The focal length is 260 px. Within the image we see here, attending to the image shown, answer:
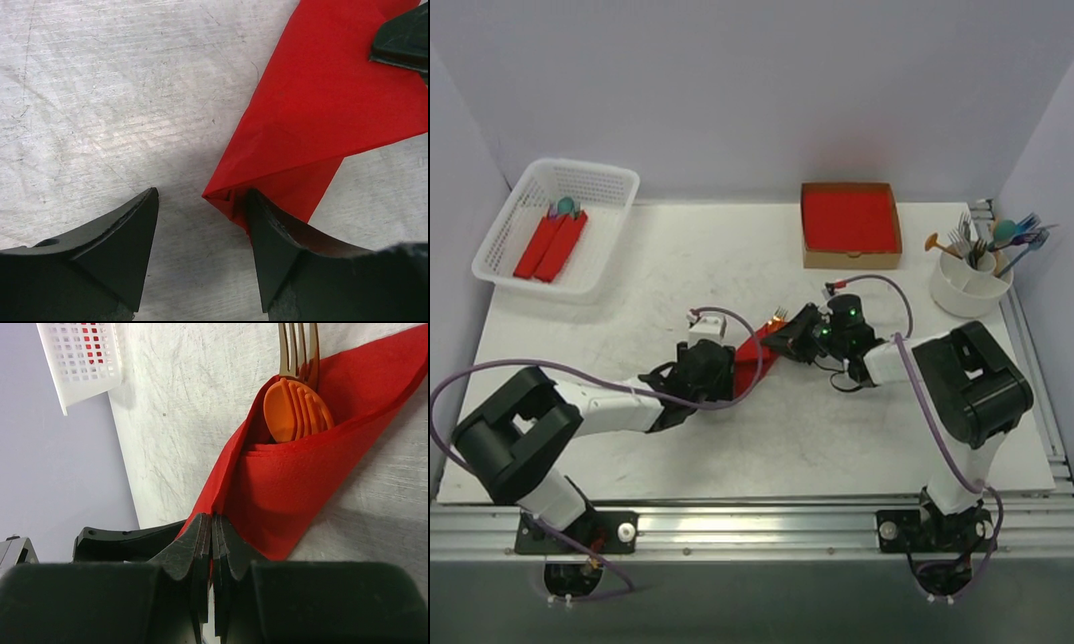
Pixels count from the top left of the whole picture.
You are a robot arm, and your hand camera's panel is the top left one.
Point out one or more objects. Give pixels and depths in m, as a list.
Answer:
- paper napkin (321, 100): 0.121 m
- table (100, 100): 0.148 m

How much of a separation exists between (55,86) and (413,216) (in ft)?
0.784

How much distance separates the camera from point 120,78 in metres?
0.149

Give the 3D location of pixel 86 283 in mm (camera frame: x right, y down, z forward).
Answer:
(-32, 31, 67)

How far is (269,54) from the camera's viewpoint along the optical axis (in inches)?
6.32

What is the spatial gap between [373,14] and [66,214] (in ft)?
0.613

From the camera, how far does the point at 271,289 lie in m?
0.093

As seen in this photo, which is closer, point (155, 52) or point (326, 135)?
point (326, 135)

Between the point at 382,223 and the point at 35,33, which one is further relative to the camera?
the point at 382,223

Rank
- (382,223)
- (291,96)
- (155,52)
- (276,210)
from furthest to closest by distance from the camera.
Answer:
(382,223), (155,52), (291,96), (276,210)

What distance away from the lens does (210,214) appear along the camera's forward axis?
158 mm

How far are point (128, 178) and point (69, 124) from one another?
4.4cm

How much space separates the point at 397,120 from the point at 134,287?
4.97 inches

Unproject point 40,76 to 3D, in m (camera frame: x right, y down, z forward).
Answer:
(-0.095, -0.048, 0.143)

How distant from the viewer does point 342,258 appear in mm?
43

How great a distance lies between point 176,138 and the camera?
0.506ft

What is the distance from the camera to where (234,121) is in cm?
15.8

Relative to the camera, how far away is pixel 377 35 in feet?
0.367
